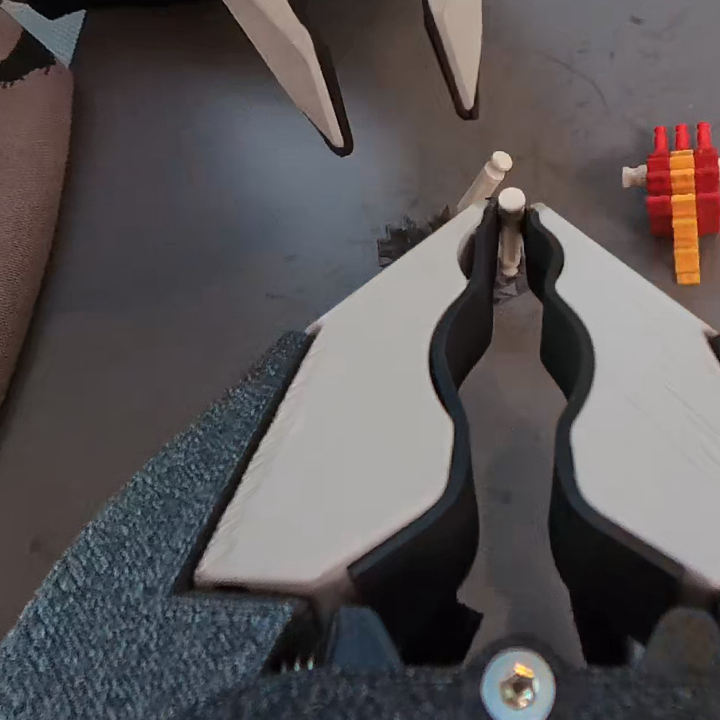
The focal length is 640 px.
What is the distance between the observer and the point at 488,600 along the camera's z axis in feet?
0.55

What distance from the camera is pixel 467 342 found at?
10.2 cm

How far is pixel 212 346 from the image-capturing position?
0.781ft

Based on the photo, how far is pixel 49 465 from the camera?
0.835ft

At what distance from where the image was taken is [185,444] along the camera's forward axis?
0.288 feet

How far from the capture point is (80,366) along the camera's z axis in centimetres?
26.4

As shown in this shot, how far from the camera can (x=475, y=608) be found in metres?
0.17

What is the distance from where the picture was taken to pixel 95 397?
0.26 metres

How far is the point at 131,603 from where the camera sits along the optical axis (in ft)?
0.24
